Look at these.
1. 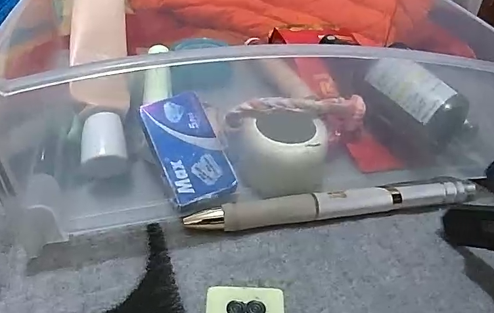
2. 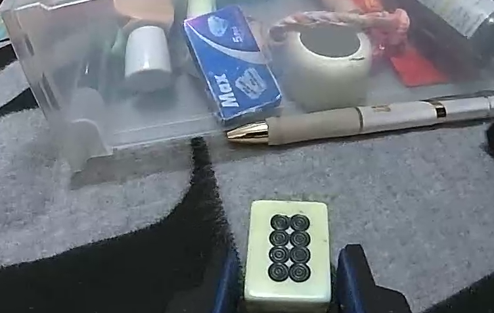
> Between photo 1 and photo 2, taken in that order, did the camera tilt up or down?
down
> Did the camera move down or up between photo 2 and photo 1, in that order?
up
